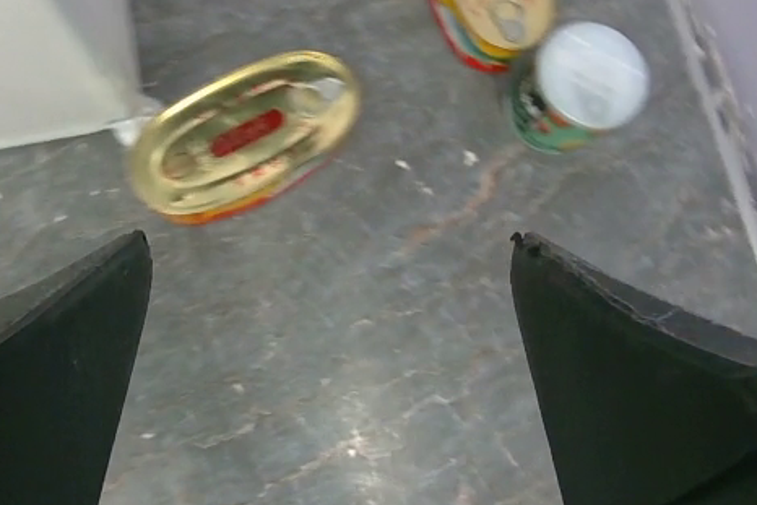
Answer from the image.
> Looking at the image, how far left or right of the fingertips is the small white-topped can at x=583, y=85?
right: 6.0 in
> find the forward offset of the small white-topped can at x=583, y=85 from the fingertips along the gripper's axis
8.1 in
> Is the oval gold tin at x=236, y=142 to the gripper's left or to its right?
left
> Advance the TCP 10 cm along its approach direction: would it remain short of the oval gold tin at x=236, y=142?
yes
